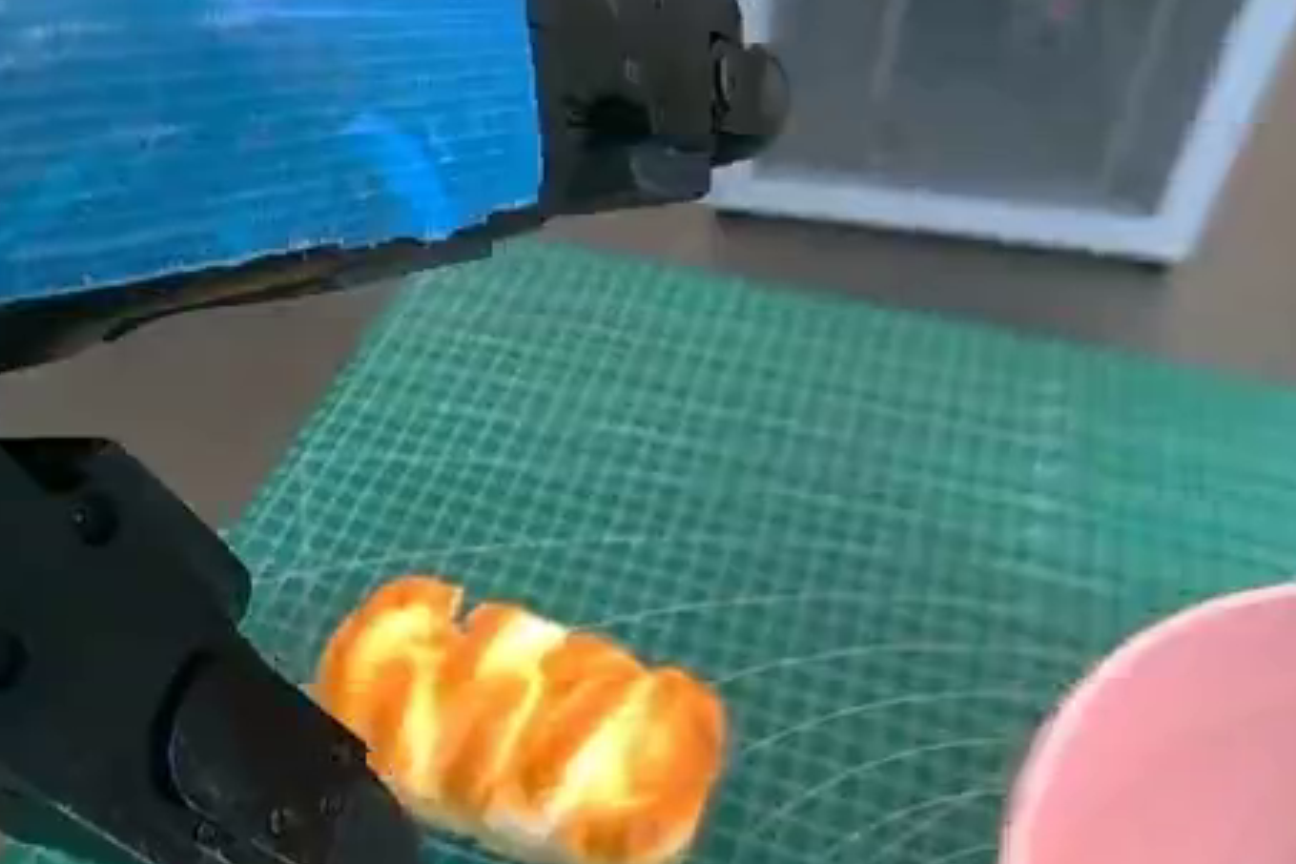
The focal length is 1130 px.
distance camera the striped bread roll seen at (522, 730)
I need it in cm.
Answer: 29.1
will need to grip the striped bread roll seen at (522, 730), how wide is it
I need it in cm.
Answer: 6.1
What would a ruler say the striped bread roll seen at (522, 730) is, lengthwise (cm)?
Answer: 10.9
